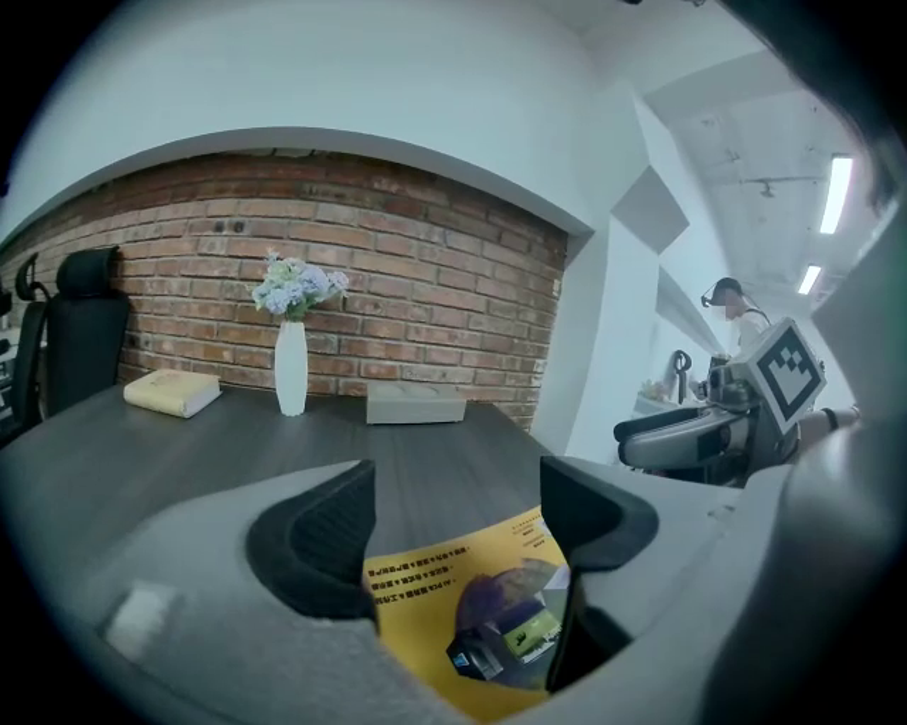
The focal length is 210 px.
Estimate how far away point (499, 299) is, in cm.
67.9
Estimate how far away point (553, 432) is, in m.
0.740
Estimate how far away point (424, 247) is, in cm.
56.7
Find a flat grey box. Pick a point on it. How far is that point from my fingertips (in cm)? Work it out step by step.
Where the fingertips would meet: pixel (471, 456), depth ≈ 11.0 cm
Flat grey box: pixel (415, 409), depth ≈ 49.0 cm
Forward = object depth − fingertip depth = 49.0 − 11.0 = 38.0 cm
Right of the fingertips ≈ -10.5 cm
Down from the fingertips ≈ 6.9 cm
Total distance = √(forward² + right² + down²) = √(38.0² + (-10.5)² + 6.9²) = 40.0 cm
